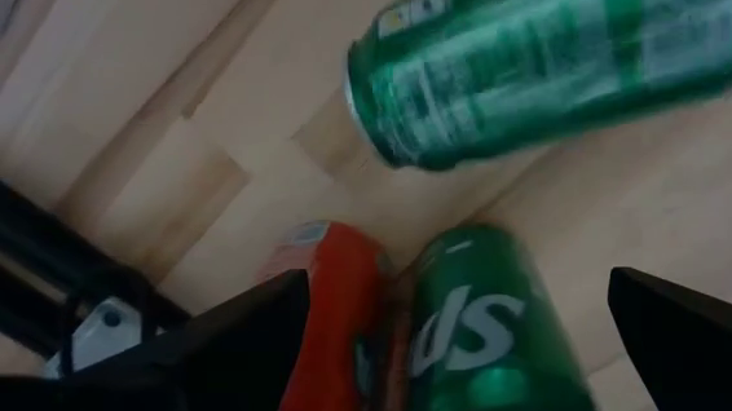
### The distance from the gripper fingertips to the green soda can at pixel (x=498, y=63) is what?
I estimate 6.9 centimeters.

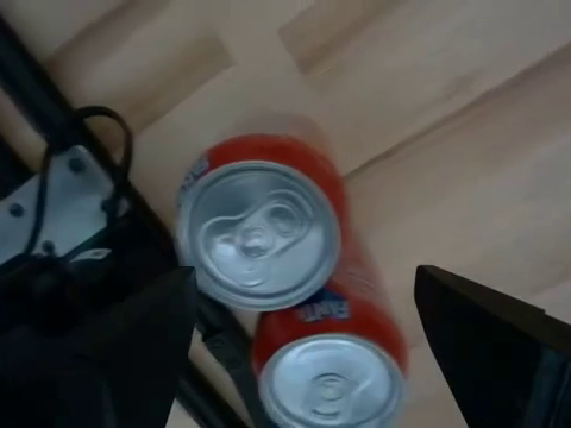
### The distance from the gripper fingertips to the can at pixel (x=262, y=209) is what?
I estimate 3.1 centimeters.

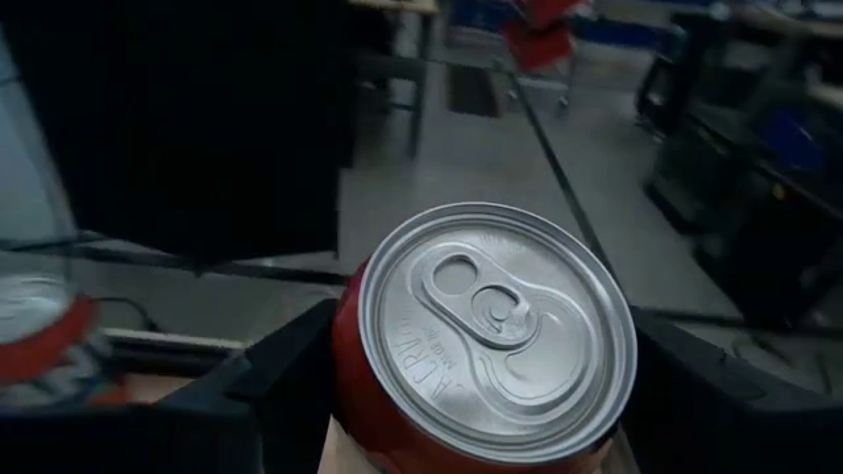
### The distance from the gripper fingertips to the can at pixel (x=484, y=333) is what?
I estimate 2.7 centimeters.

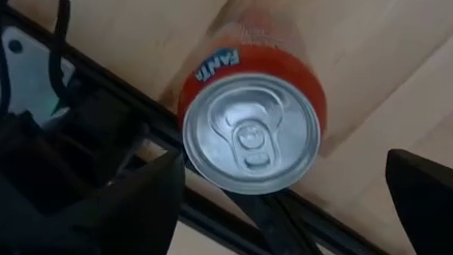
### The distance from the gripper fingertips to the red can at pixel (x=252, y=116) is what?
I estimate 2.6 centimeters.

